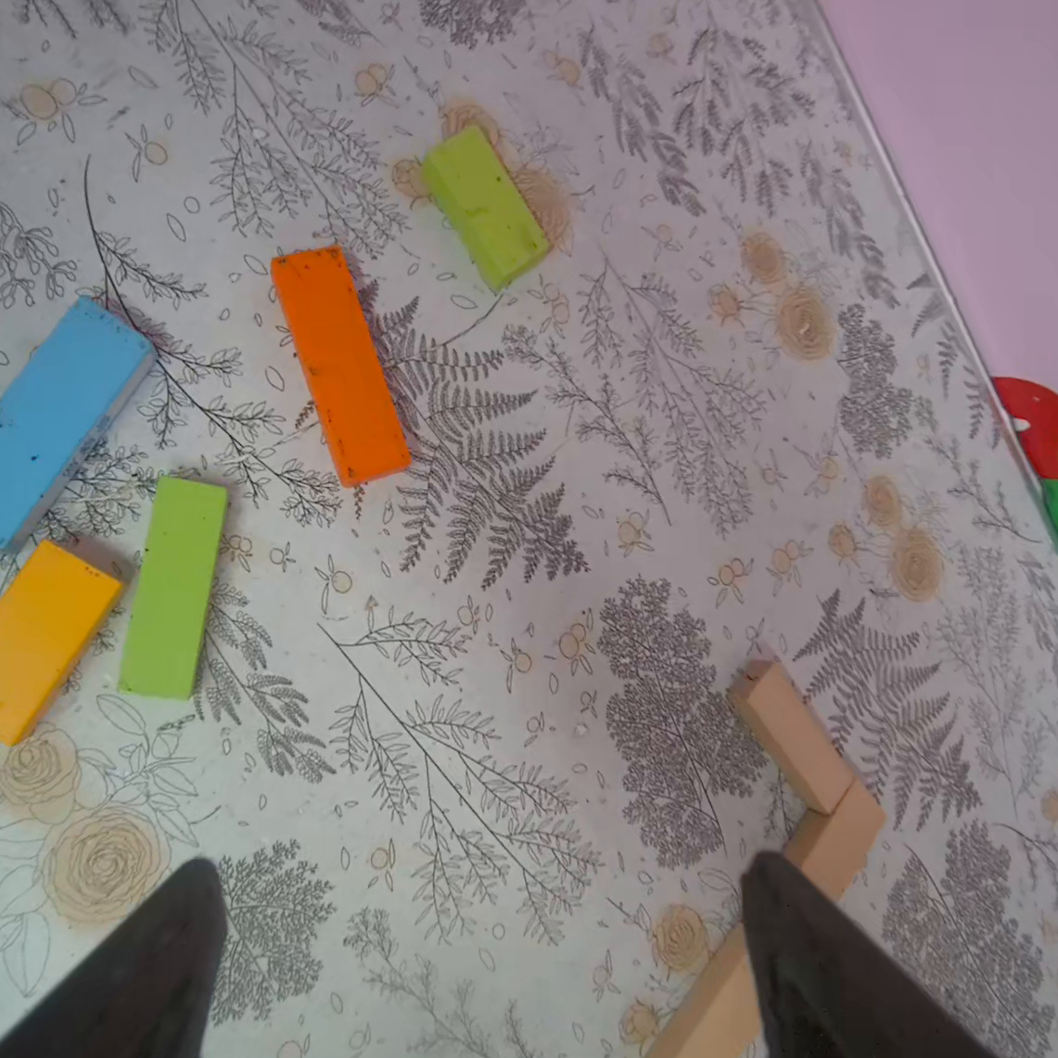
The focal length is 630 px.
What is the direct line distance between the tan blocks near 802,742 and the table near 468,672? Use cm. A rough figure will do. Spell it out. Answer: eighteen centimetres
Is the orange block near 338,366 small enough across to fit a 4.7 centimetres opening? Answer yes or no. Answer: yes
